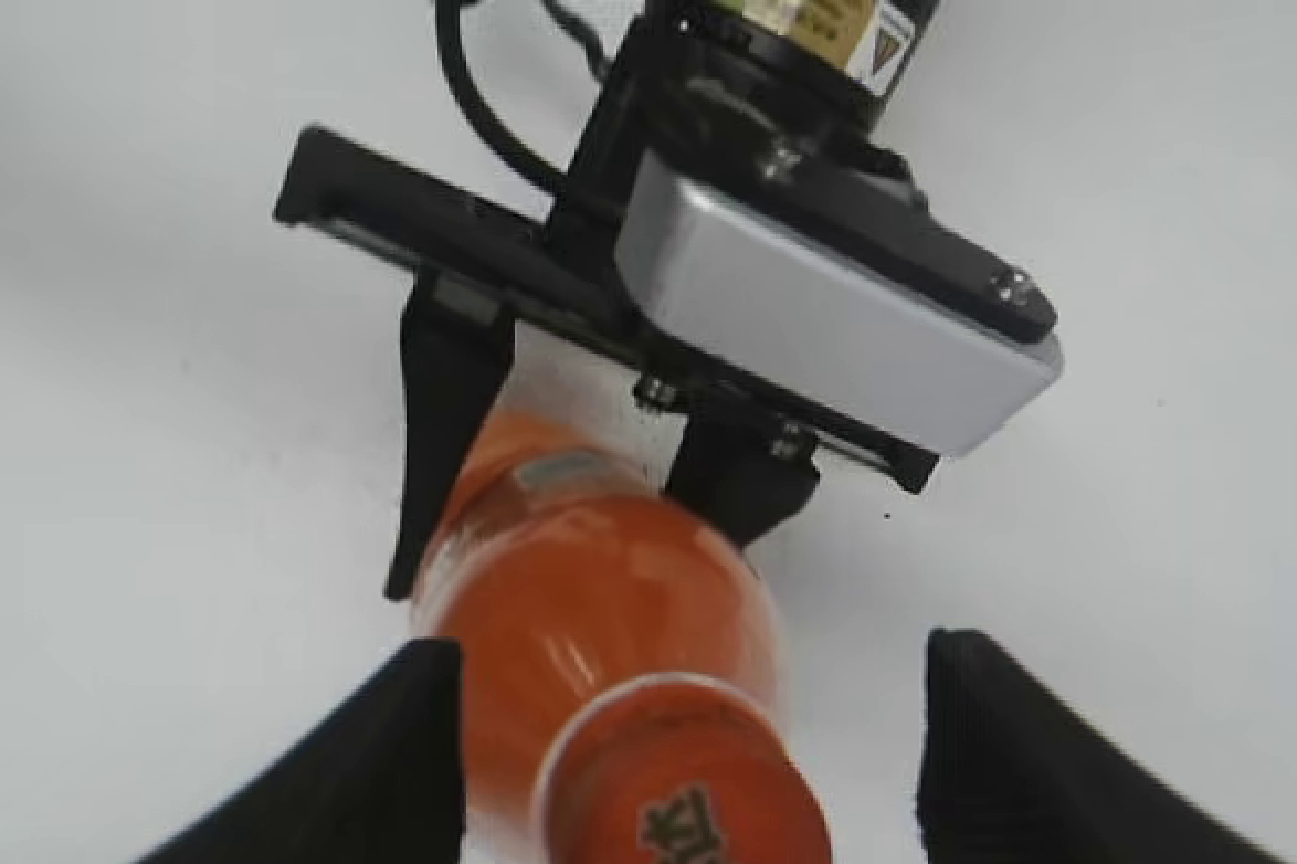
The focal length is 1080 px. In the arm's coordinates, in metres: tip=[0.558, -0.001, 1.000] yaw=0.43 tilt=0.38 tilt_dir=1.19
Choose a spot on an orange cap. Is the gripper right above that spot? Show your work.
Orange cap: at (686, 827)
Going straight down, the gripper lands at: (701, 717)
Gap right in the image ≈ -0.006 m
Gap up in the image ≈ -0.006 m
Image right, in the arm's axes = (cos(yaw), sin(yaw)) = (cos(0.43), sin(0.43)) = (0.909, 0.417)
Image up, in the arm's axes = (-sin(yaw), cos(yaw)) = (-0.417, 0.909)
Move = gap right × image right + gap up × image up = -0.006 × (0.909, 0.417) + (-0.006) × (-0.417, 0.909) = (-0.003, -0.008) m
Target = tip + move = (0.558, -0.001) + (-0.003, -0.008) = (0.555, -0.009) m
Distance to move = √((-0.003)² + (-0.008)²) = 0.009 m
Lined up (within 0.02 m)? 0.009 < 0.02, so yes
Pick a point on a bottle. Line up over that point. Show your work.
Bottle: at (630, 772)
Going straight down, the gripper lands at: (701, 717)
Gap right in the image ≈ -0.011 m
Gap up in the image ≈ 0.000 m
Image right, in the arm's axes = (cos(yaw), sin(yaw)) = (cos(0.43), sin(0.43)) = (0.909, 0.417)
Image up, in the arm's axes = (-sin(yaw), cos(yaw)) = (-0.417, 0.909)
Move = gap right × image right + gap up × image up = -0.011 × (0.909, 0.417) + 0.000 × (-0.417, 0.909) = (-0.010, -0.005) m
Target = tip + move = (0.558, -0.001) + (-0.010, -0.005) = (0.548, -0.006) m
Distance to move = √((-0.010)² + (-0.005)²) = 0.011 m
Lined up to begin with (within 0.02 m)? 0.011 < 0.02, so yes
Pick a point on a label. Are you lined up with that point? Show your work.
Label: at (867, 38)
Going straight down, the gripper lands at: (701, 717)
Gap right in the image ≈ 0.060 m
Gap up in the image ≈ 0.095 m
Image right, in the arm's axes = (cos(yaw), sin(yaw)) = (cos(0.43), sin(0.43)) = (0.909, 0.417)
Image up, in the arm's axes = (-sin(yaw), cos(yaw)) = (-0.417, 0.909)
Move = gap right × image right + gap up × image up = 0.060 × (0.909, 0.417) + 0.095 × (-0.417, 0.909) = (0.015, 0.111) m
Target = tip + move = (0.558, -0.001) + (0.015, 0.111) = (0.573, 0.110) m
Distance to move = √(0.015² + 0.111²) = 0.112 m
Lined up (within 0.02 m)? 0.112 ≥ 0.02, so no
